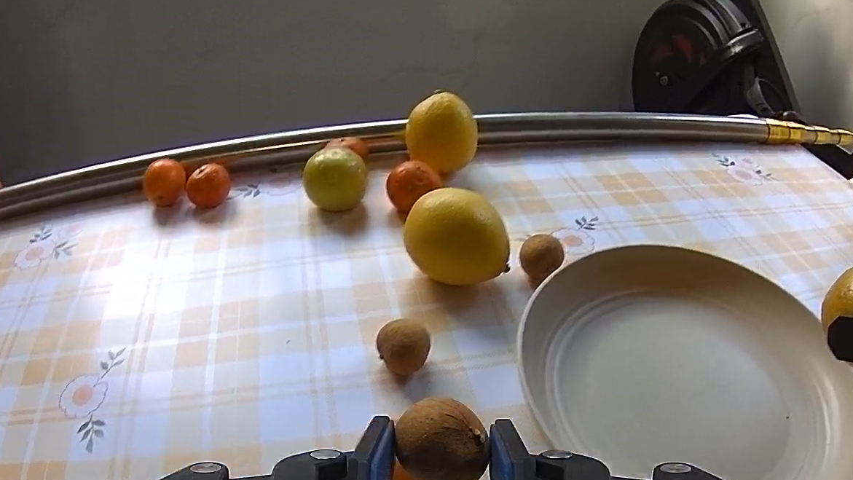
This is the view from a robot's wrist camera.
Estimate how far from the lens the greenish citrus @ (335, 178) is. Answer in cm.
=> 36.4 cm
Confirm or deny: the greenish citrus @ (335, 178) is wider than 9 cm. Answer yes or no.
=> no
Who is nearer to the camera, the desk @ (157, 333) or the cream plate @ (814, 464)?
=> the cream plate
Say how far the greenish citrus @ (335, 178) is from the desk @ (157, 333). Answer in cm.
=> 15.8 cm
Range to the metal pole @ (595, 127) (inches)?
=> 19.0 in
